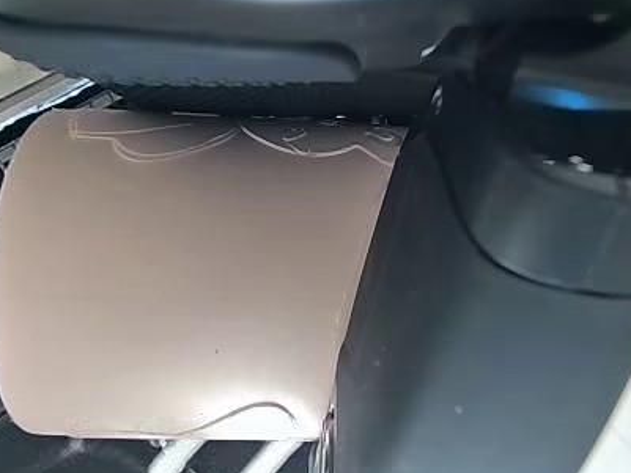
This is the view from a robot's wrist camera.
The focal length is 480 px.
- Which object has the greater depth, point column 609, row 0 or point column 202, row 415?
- Point column 202, row 415
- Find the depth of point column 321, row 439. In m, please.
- 0.099 m
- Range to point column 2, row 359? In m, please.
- 0.111 m
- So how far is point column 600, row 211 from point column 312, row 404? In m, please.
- 0.071 m
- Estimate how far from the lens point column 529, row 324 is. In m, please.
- 0.058 m
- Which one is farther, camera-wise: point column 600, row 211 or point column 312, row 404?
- Point column 312, row 404
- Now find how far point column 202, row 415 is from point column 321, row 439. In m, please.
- 0.030 m
